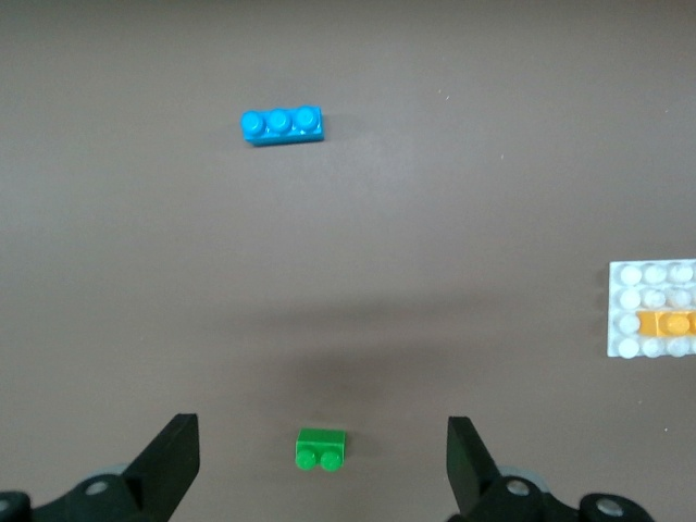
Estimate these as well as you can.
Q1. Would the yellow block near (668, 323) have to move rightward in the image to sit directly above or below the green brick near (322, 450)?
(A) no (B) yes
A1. (A)

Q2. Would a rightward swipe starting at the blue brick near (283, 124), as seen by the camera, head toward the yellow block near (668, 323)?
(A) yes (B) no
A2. (A)

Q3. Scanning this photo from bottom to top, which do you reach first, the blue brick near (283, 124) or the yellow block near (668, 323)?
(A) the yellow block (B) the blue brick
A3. (A)

